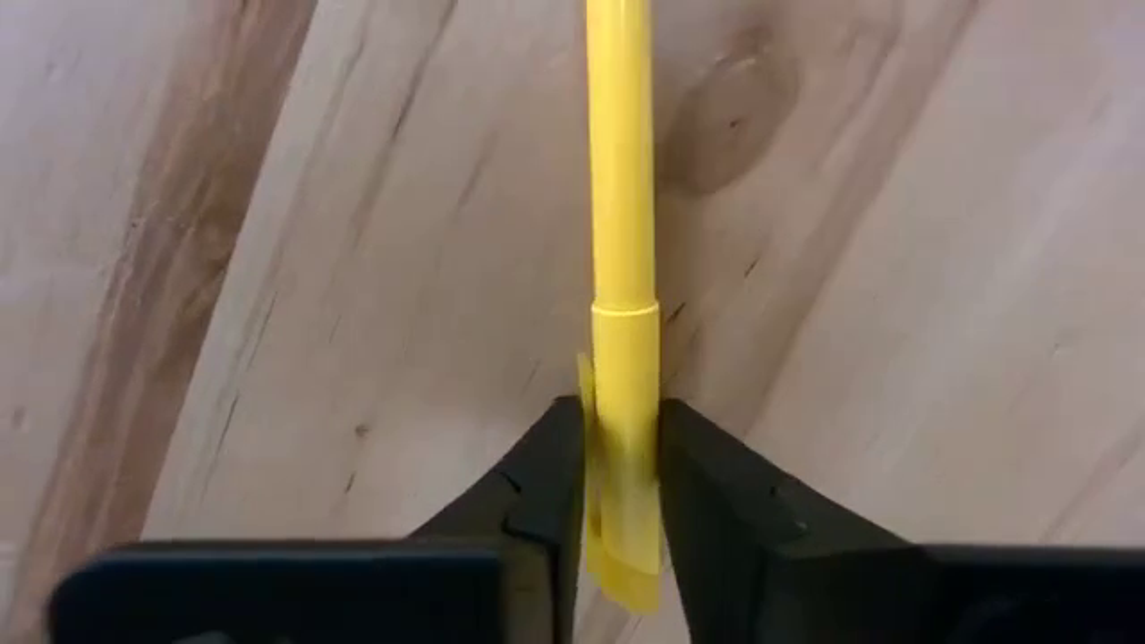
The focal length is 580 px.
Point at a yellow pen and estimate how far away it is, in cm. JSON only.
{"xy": [619, 215], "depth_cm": 8.8}
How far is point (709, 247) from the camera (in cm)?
10.2
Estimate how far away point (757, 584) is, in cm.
6.1
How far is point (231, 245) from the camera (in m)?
0.09
